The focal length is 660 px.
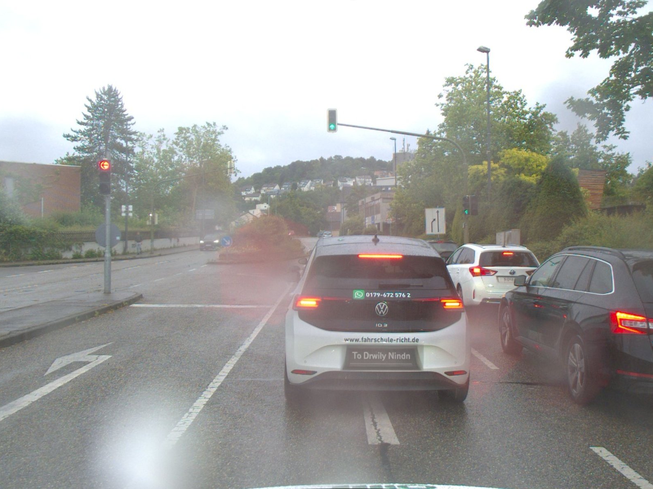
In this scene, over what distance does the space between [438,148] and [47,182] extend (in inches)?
1842

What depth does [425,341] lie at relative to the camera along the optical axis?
5698 millimetres

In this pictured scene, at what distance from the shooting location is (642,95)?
1496 centimetres

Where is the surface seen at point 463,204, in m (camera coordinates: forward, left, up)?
(35.29, -7.41, 2.06)

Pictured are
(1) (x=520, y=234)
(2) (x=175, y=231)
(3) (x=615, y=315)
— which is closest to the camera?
(3) (x=615, y=315)

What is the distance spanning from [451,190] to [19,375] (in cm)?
3869

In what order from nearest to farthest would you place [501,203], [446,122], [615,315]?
[615,315] < [501,203] < [446,122]

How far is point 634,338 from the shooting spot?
5.49 meters

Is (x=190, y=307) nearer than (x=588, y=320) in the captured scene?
No

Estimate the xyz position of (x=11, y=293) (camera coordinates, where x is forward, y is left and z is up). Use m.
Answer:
(18.95, 8.88, -1.32)

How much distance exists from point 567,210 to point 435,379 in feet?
69.9

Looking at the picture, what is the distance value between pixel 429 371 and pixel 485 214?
27009 mm

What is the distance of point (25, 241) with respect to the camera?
4160cm

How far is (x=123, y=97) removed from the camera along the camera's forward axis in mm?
80361

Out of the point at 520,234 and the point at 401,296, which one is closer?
the point at 401,296

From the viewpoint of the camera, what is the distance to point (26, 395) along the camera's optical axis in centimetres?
645

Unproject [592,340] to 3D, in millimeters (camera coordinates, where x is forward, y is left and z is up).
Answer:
(6116, -2502, -861)

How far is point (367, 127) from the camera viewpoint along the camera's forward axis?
2943cm

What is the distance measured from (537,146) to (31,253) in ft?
129

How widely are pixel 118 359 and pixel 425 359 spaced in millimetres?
4449

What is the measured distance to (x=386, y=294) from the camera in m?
5.77

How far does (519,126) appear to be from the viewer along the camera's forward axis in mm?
53177

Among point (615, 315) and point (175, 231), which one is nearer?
point (615, 315)
